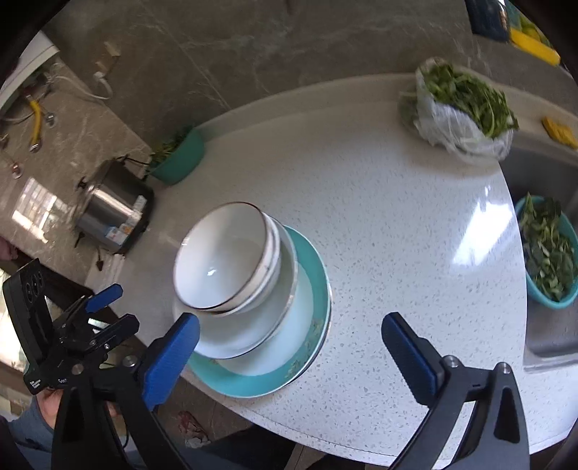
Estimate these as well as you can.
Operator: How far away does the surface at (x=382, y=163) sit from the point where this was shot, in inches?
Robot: Somewhere near 11.0 inches.
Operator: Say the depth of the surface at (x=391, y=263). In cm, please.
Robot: I'd say 21.9 centimeters.
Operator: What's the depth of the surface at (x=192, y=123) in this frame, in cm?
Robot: 52.8 centimeters or so.
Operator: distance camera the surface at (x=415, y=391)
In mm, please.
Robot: About 68 millimeters from the camera.
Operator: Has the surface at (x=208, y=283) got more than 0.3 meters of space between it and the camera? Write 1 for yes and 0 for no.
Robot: 0
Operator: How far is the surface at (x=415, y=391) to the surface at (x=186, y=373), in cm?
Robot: About 30.5 centimeters, straight-line.
